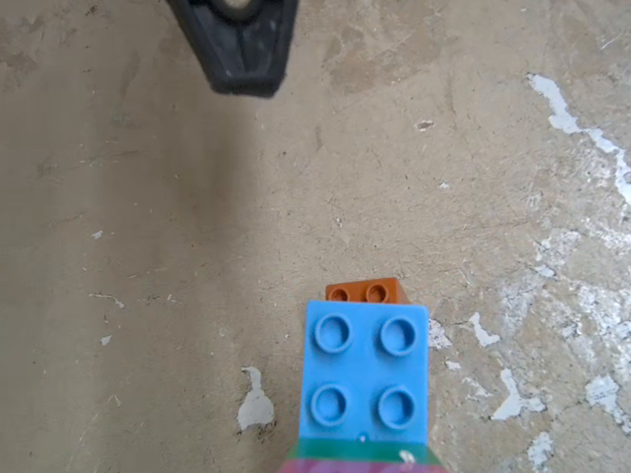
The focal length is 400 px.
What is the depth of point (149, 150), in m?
0.276
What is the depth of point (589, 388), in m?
0.169
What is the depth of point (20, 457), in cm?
23.7
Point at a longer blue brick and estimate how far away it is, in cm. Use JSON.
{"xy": [365, 341], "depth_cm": 10.0}
